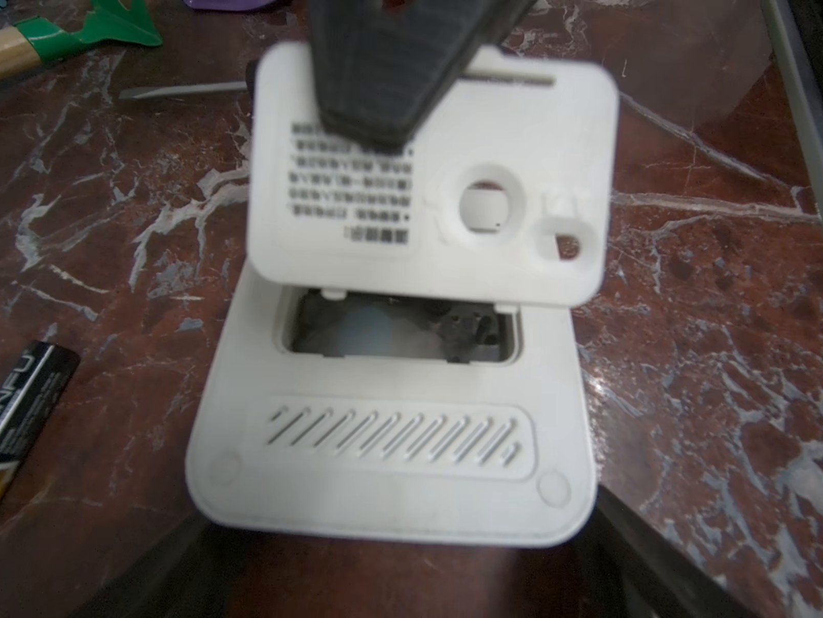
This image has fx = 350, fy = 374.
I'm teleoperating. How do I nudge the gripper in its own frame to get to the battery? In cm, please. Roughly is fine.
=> Left 12 cm, up 2 cm, forward 3 cm
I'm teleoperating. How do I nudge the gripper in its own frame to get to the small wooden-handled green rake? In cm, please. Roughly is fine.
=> Left 21 cm, up 12 cm, forward 17 cm
